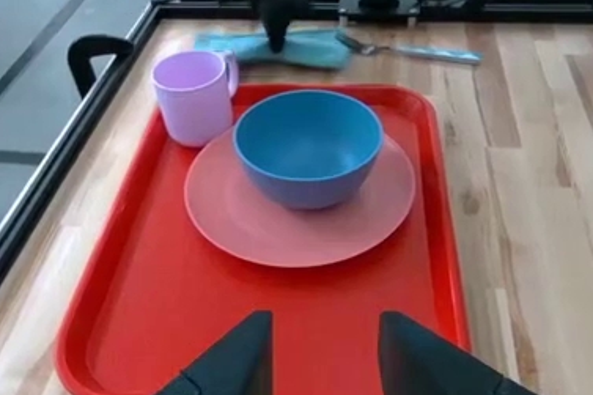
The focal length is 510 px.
If the pink cup were knocked straight sideways toward the farther of the photo's left and right edges, which edge would it head for, right or left?

right

In a selfie-style mirrored version of this photo, is the pink cup on the right side?

yes

